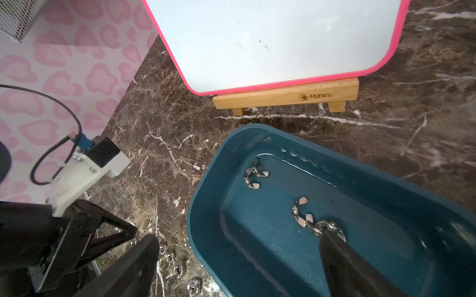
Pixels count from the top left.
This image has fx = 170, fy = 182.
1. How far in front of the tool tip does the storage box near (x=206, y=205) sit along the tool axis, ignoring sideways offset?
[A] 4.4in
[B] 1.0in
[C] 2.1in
A
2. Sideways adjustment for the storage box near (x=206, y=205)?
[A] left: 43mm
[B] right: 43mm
A
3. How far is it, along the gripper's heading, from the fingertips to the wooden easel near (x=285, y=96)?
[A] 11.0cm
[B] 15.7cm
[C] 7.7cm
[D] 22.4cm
B
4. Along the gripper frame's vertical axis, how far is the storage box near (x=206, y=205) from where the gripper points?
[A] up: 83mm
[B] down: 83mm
B
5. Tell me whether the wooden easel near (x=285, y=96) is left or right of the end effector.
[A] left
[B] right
B
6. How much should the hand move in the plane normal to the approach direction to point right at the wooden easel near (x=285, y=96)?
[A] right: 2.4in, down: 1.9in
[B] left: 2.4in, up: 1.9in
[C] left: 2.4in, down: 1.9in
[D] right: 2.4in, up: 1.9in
D
